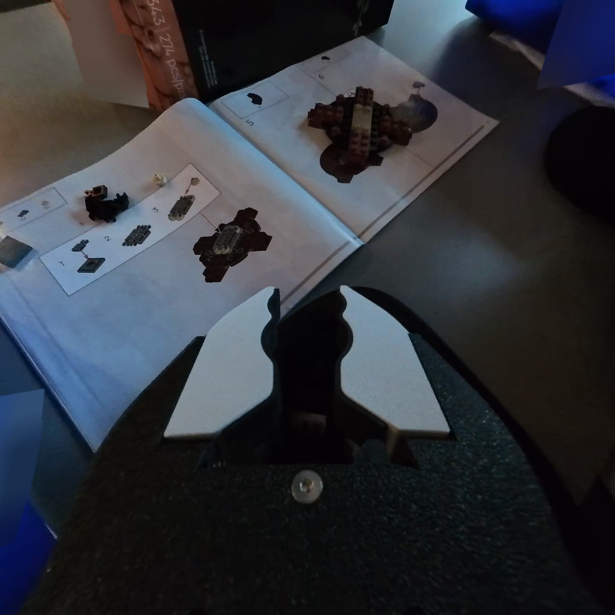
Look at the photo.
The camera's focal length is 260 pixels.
farther from viewpoint pixel x=254, y=416 vs pixel x=404, y=276: Pixel x=404, y=276.
how much farther pixel x=419, y=274 is than pixel x=103, y=293: 1.0 inches.
pixel x=594, y=98 depth from viewpoint: 10.4 inches.
